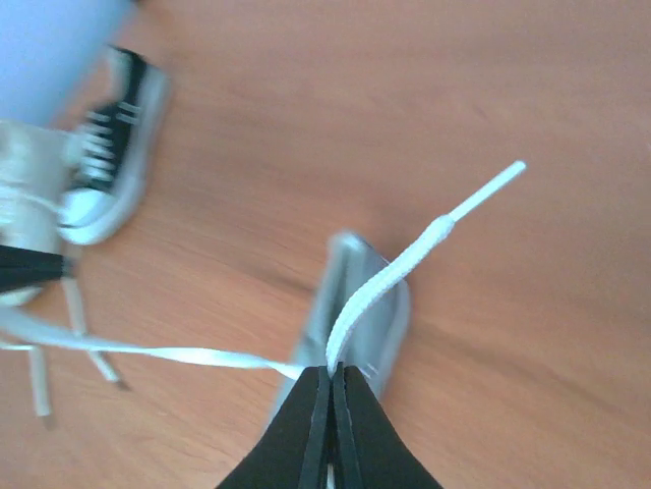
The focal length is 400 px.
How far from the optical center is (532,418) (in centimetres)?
24.7

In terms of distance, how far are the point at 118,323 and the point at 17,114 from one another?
1.469 feet

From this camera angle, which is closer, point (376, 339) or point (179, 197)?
point (376, 339)

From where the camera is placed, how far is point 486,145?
33.2 cm

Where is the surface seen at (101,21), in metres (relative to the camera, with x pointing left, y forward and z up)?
(0.388, 0.681, 0.383)

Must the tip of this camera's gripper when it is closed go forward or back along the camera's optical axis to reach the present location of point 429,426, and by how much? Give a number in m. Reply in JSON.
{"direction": "forward", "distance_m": 0.171}

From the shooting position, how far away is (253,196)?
1.319ft

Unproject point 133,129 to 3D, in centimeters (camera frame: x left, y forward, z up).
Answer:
(23.0, 47.4, 13.6)

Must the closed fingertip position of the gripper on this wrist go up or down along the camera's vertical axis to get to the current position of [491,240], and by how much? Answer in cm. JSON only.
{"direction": "up", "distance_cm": 3.6}

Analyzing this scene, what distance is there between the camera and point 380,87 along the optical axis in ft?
1.308

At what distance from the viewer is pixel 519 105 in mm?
336

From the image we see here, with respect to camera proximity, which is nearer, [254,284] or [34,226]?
[254,284]

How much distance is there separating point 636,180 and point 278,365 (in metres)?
0.292

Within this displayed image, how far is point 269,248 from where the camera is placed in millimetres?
370

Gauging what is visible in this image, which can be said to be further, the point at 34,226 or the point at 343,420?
the point at 34,226

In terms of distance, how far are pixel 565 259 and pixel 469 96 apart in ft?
0.554

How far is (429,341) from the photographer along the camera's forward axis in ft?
0.942

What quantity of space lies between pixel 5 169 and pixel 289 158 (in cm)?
35.0

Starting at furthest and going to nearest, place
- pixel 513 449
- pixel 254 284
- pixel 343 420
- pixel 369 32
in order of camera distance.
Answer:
1. pixel 369 32
2. pixel 254 284
3. pixel 513 449
4. pixel 343 420

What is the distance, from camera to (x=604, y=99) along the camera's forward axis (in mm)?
311

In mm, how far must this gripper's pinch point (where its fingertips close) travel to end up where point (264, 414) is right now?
240

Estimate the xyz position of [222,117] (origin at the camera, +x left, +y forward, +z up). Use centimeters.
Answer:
(12.2, 46.8, 14.8)

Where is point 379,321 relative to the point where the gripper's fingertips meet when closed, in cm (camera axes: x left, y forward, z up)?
(-3.5, 17.3, -1.8)

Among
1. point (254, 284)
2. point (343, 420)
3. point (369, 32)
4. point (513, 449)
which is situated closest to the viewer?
point (343, 420)

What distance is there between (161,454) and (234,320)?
123 millimetres

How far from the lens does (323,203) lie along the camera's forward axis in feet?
1.207

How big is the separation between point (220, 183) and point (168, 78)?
0.222 metres
